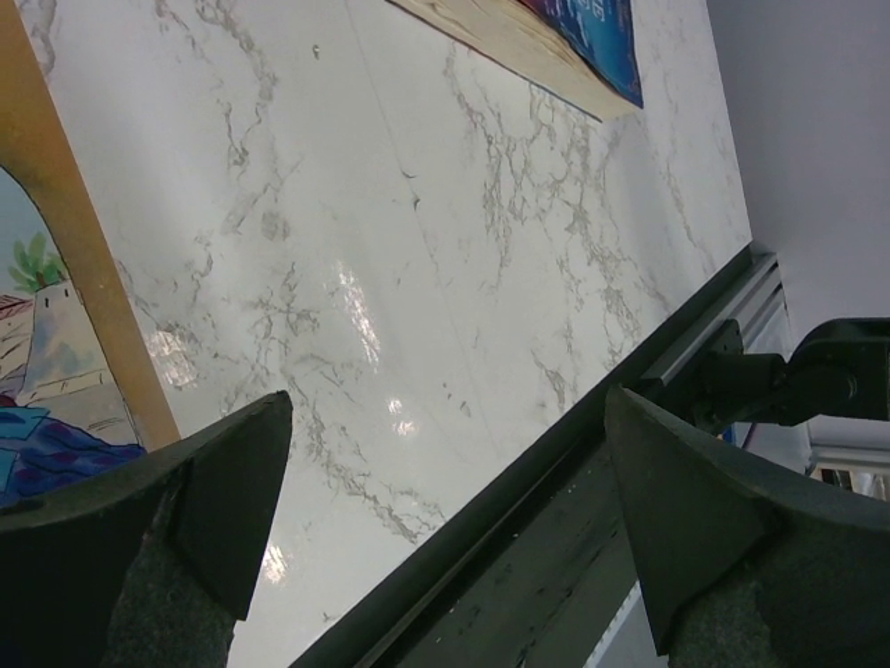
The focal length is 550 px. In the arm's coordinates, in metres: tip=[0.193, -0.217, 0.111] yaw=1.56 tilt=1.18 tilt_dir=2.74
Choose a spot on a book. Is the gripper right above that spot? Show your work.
Book: at (570, 48)
Spot straight below the gripper: (278, 408)
Gap right in the image ≈ 0.152 m
Gap up in the image ≈ 0.213 m
Image right, in the arm's axes = (cos(yaw), sin(yaw)) = (cos(1.56), sin(1.56)) = (0.011, 1.000)
Image up, in the arm's axes = (-sin(yaw), cos(yaw)) = (-1.000, 0.011)
Move = gap right × image right + gap up × image up = 0.152 × (0.011, 1.000) + 0.213 × (-1.000, 0.011) = (-0.211, 0.154) m
New position = tip + move = (0.193, -0.217) + (-0.211, 0.154) = (-0.018, -0.063) m
Distance to move = √((-0.211)² + 0.154²) = 0.261 m
Lined up (within 0.02 m)? 0.261 ≥ 0.02, so no
